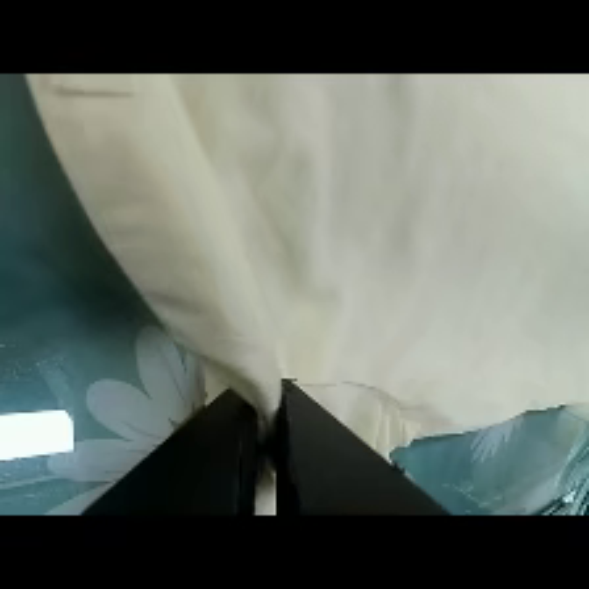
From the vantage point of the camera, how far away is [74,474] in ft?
0.60

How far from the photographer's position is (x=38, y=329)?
0.508 ft

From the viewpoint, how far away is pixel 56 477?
17.7 cm

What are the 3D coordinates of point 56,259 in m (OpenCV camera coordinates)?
(-0.052, -0.011, 0.150)

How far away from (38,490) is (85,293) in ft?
0.19

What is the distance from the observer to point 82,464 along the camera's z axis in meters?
0.18

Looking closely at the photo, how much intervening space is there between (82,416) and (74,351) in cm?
2.2

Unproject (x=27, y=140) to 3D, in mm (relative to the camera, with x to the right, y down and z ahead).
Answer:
(-53, -35, 135)

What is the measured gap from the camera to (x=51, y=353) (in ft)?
0.53

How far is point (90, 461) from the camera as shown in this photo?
0.18m

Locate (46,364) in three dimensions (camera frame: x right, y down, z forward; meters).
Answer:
(-0.058, 0.015, 0.160)

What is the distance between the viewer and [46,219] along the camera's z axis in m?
0.14

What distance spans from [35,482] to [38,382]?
0.104 ft

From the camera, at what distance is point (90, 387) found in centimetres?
17.3

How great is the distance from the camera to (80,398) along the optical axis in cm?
17.2
